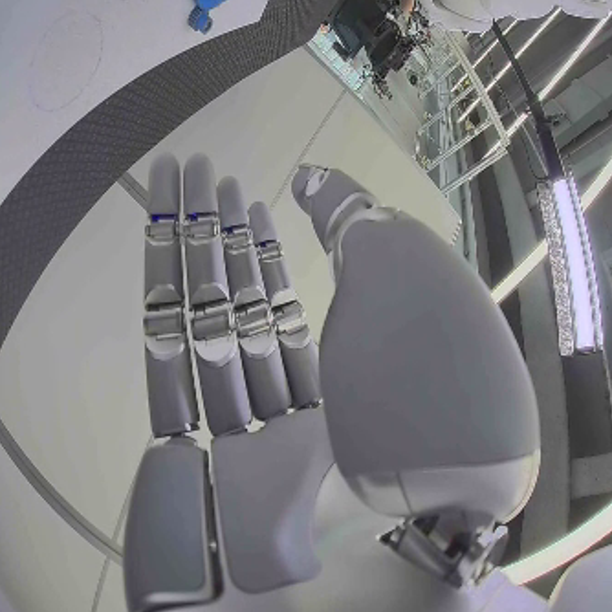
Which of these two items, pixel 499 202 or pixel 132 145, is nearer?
pixel 132 145

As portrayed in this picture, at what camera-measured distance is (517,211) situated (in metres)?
1.44

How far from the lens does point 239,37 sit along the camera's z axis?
0.27 m

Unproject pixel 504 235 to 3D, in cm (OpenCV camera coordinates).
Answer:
(157.1, -40.2, 151.0)

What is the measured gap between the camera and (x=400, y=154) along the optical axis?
85.5cm

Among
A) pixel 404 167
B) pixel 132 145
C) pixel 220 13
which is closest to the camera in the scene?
pixel 220 13

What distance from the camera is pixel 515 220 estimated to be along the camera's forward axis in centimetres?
144.3

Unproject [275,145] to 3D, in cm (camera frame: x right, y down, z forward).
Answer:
(-11.4, -43.5, 77.1)

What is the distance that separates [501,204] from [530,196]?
26.7 cm

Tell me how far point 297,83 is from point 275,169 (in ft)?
0.87

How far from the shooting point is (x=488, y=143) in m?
1.85

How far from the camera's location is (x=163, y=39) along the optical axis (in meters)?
0.16

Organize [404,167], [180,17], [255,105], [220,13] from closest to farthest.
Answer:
[180,17] → [220,13] → [255,105] → [404,167]

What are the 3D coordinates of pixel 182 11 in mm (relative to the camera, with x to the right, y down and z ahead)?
(-130, -215, 150)

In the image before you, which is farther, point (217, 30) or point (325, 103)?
point (325, 103)

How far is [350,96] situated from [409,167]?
33.7 centimetres

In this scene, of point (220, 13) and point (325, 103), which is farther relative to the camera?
point (325, 103)

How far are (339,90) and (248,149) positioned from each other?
38.4 centimetres

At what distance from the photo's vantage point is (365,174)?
33.73 inches

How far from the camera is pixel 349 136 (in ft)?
2.63

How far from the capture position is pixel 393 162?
2.816 ft

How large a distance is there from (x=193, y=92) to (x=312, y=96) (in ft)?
1.97

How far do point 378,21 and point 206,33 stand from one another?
1.41 m
